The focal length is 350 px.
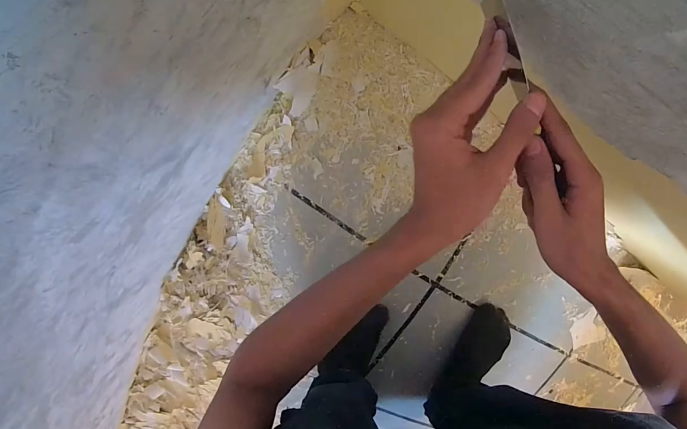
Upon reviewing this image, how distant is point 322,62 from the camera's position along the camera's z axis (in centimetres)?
46.4

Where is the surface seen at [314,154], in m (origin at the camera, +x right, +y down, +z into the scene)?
(-0.044, -0.086, 0.507)

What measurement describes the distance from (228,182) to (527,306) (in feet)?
1.797

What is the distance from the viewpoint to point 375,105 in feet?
1.599

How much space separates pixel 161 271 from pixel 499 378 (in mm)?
614

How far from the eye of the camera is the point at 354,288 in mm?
272

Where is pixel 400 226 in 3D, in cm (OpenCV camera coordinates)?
(4.2, 0.9, 25.6)

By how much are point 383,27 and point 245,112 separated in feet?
0.763

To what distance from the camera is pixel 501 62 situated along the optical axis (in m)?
0.195

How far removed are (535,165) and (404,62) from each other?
314mm

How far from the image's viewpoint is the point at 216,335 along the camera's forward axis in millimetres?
557

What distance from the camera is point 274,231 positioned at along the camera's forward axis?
1.759 ft

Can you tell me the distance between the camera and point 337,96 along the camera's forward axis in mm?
481

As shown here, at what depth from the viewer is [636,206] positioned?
0.308 m

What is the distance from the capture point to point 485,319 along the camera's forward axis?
54.5cm

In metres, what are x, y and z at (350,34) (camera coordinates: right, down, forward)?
(0.002, -0.257, 0.455)
